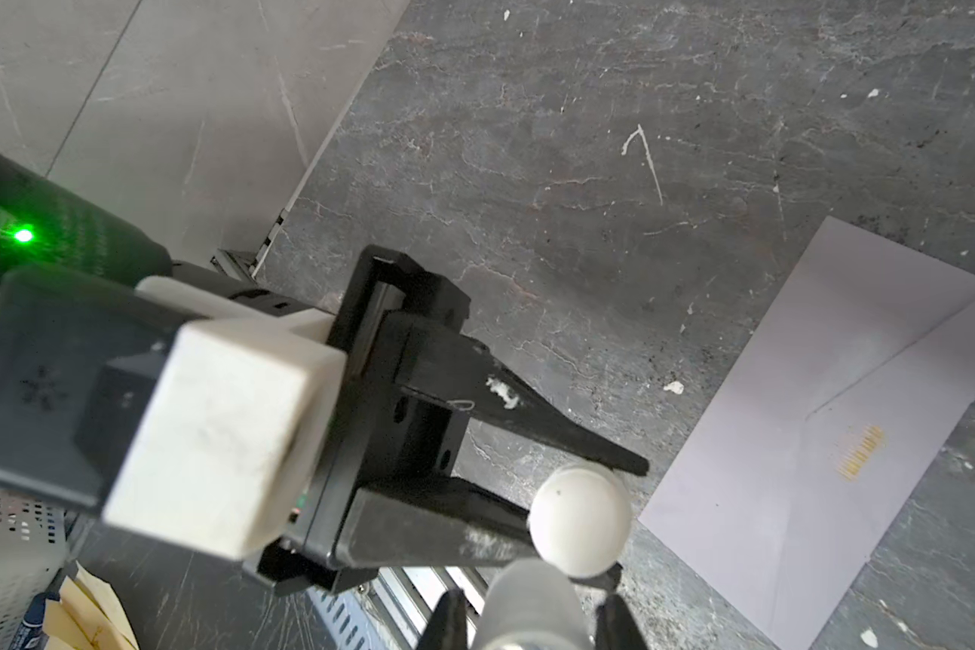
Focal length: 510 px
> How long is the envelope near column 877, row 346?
219 mm
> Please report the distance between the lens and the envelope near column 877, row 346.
291 mm
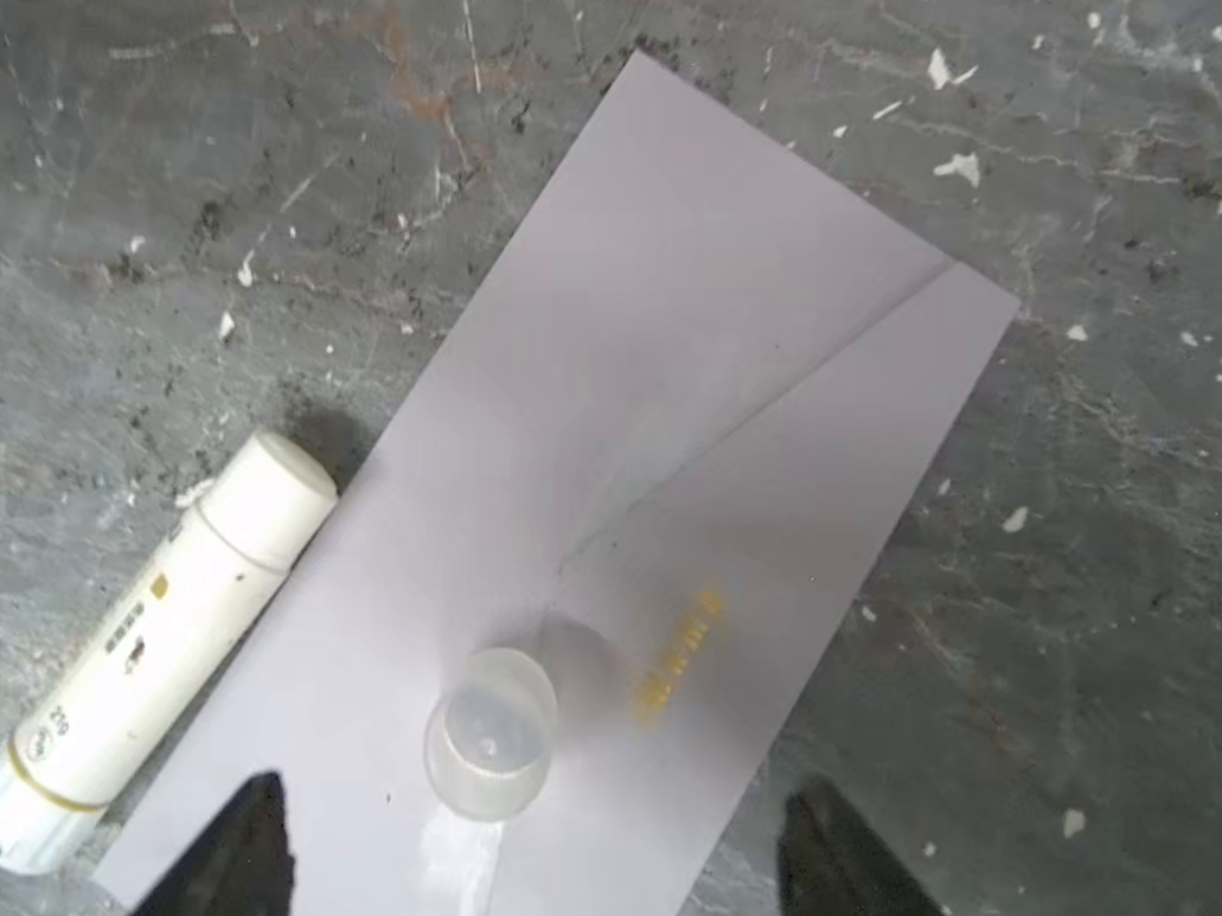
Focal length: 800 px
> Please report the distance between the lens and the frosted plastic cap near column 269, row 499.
165 mm
